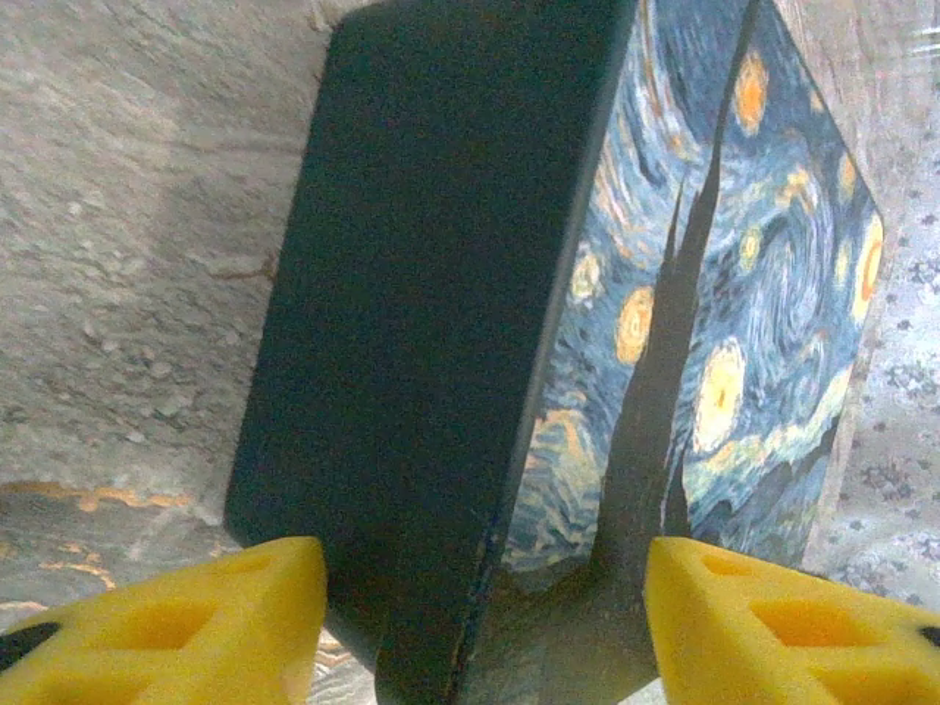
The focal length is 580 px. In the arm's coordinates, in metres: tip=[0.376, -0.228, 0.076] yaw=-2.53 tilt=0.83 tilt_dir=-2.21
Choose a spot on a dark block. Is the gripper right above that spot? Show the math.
Dark block: pixel (442, 294)
Where the gripper would land: (485, 570)
Gap right in the image: about -0.004 m
Gap up in the image: about 0.044 m
Image right, in the arm's axes = (cos(yaw), sin(yaw)) = (cos(-2.53), sin(-2.53)) = (-0.819, -0.574)
Image up, in the arm's axes = (-sin(yaw), cos(yaw)) = (0.574, -0.819)
Move = gap right * image right + gap up * image up = -0.004 * (-0.819, -0.574) + 0.044 * (0.574, -0.819) = (0.029, -0.034) m
Goal = tip + move = (0.376, -0.228) + (0.029, -0.034) = (0.405, -0.262) m
Distance to move = sqrt(0.029^2 + (-0.034)^2) = 0.045 m
Lined up (within 0.02 m)? 0.045 >= 0.02, so no
